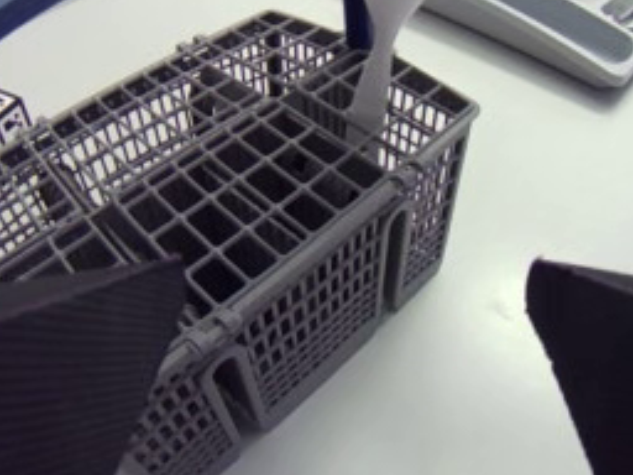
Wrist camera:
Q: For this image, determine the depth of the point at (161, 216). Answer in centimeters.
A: 21.7 centimeters.
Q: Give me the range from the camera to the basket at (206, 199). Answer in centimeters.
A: The camera is 21.0 centimeters from the basket at (206, 199).
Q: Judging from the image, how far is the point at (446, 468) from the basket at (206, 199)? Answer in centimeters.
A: Looks like 17.1 centimeters.
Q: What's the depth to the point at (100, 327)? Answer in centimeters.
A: It's roughly 7.8 centimeters from the lens.
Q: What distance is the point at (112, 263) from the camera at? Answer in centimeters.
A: The point at (112, 263) sits about 20.0 centimeters away.
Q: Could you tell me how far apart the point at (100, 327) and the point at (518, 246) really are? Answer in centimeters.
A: Roughly 30.7 centimeters.
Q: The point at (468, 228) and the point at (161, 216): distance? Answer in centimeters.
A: That's roughly 21.0 centimeters.
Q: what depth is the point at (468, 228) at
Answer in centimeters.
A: Roughly 35.4 centimeters.
